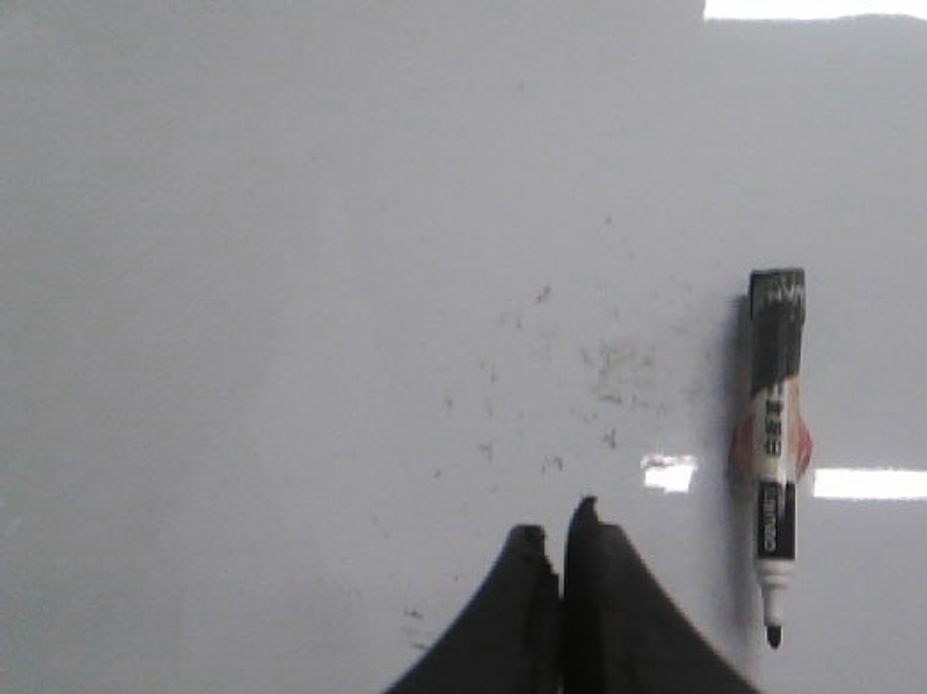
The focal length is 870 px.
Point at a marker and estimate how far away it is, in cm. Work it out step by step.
Position in the image: (773, 422)
Edge pixels: (770, 271), (784, 598)
Size in the image = sqrt((784 - 770)^2 + (598 - 271)^2) = 327 px
Real size: about 12.3 cm
Distance from the camera = focal length * real size / size in the image = 870 * 12.3 / 327 = 32.7 cm
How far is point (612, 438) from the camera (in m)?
0.36
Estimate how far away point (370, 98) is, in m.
0.38
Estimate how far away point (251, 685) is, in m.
0.36
